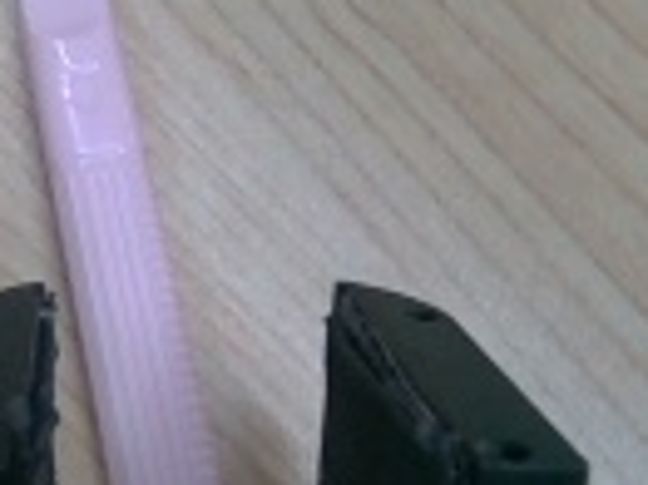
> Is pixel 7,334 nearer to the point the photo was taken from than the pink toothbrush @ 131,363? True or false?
True.
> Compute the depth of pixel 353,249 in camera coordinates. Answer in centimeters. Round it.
Approx. 14 centimeters.
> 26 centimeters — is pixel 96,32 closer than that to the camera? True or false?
True.
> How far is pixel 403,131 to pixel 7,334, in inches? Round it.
Approx. 3 inches.
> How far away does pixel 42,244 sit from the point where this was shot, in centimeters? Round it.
Approx. 13 centimeters.
